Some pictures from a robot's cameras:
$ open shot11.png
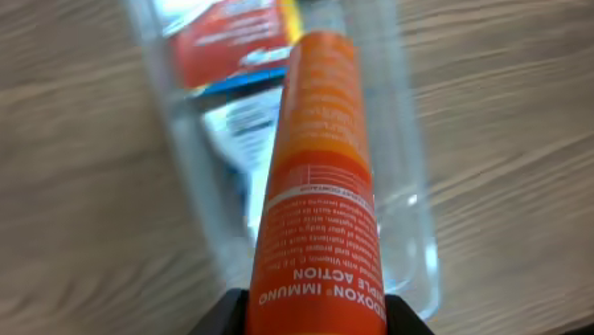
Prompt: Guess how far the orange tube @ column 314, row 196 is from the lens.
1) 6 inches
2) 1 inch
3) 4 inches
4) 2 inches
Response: 3)

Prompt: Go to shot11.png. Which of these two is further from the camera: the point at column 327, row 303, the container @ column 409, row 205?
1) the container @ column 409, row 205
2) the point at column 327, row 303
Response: 1)

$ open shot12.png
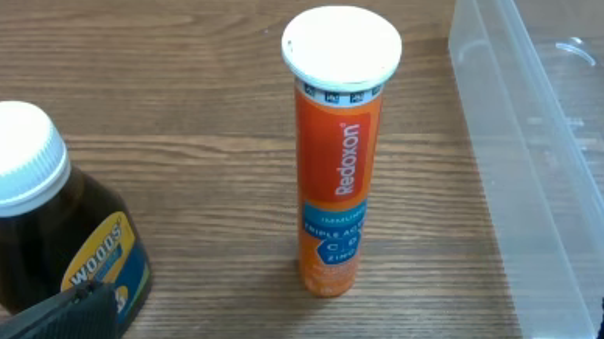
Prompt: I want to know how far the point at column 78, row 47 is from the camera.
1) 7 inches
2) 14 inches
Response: 2)

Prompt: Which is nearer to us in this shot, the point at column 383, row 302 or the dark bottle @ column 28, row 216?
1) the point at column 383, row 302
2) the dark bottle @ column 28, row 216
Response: 2)

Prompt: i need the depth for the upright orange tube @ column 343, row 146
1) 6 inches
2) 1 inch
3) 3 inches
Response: 1)

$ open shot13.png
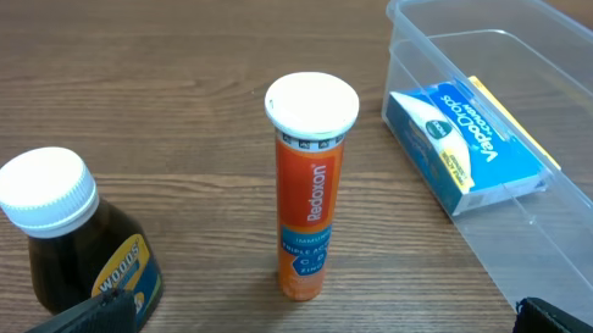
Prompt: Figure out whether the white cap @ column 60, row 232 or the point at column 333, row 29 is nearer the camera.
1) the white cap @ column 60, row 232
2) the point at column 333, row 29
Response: 1)

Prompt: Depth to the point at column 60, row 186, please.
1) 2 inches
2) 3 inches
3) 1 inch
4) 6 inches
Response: 4)

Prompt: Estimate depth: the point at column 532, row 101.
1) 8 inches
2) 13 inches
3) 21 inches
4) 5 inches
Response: 2)

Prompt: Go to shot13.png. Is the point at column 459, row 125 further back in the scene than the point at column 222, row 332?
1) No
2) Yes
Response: 2)

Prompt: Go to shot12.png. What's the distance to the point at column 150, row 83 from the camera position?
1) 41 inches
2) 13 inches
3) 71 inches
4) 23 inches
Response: 2)

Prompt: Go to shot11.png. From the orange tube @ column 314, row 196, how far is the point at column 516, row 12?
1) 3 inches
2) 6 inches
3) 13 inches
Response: 3)

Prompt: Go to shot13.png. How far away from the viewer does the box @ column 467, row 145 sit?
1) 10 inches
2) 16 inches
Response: 1)

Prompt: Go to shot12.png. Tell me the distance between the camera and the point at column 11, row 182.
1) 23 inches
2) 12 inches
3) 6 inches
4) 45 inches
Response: 3)

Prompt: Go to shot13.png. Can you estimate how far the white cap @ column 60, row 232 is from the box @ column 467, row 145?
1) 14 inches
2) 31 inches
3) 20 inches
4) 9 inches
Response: 4)

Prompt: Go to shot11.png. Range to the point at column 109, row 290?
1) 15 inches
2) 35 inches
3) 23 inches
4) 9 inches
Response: 1)

